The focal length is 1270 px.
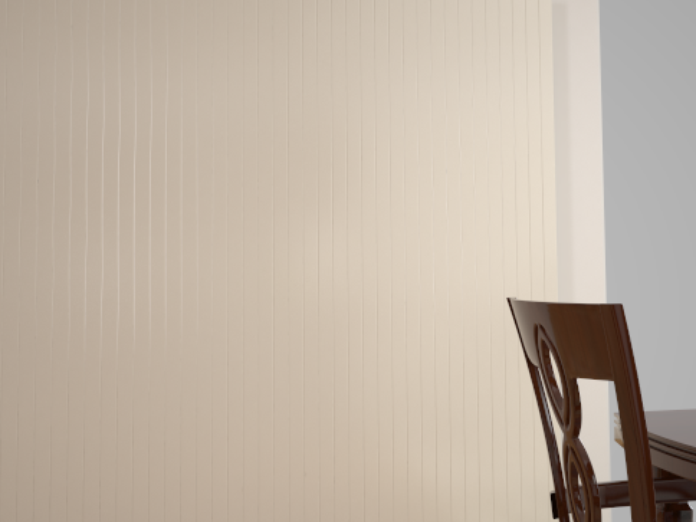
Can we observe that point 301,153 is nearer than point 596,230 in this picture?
Yes

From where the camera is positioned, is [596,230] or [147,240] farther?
[596,230]

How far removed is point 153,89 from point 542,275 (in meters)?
1.50

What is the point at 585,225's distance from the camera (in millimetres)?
4608

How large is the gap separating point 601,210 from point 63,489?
2.09 m

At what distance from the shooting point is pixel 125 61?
13.8ft

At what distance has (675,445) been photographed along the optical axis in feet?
5.34

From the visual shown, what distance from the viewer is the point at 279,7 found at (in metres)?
4.30

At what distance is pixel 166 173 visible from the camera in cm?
422

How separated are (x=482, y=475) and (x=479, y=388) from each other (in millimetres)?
295

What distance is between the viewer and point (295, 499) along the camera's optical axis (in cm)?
431

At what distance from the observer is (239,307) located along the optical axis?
14.0 ft

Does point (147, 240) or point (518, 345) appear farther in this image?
point (518, 345)

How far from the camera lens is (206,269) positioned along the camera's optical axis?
4247mm

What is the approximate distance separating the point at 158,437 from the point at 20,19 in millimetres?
1428

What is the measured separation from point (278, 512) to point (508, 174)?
4.58ft

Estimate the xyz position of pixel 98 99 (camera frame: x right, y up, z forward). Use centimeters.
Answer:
(-82, 53, 417)

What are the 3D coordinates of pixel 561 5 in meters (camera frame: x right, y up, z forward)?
(0.79, 0.94, 4.60)

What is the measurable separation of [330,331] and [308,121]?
2.35 feet

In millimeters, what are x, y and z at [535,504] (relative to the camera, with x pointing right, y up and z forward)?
(655, -842, 4484)

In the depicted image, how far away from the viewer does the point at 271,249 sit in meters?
4.29
